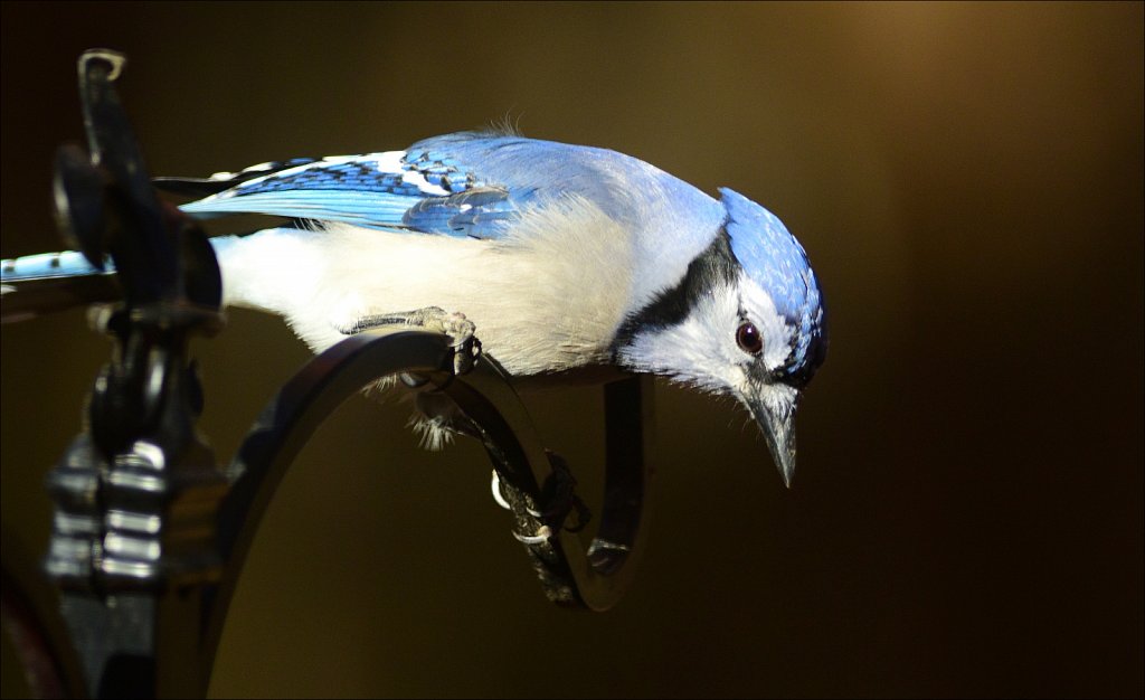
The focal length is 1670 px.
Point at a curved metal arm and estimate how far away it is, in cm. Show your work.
Pixel: (501, 440)
Endpoints: (246, 440), (645, 478)
Size in the image = √((645 - 246)² + (478 - 440)²) = 401 px
True size ≈ 10.2 cm
Distance = focal length · true size / size in the image = 1670 · 10.2 / 401 = 42.5 cm
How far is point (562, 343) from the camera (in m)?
0.52
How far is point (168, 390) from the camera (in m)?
0.29
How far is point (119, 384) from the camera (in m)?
0.29
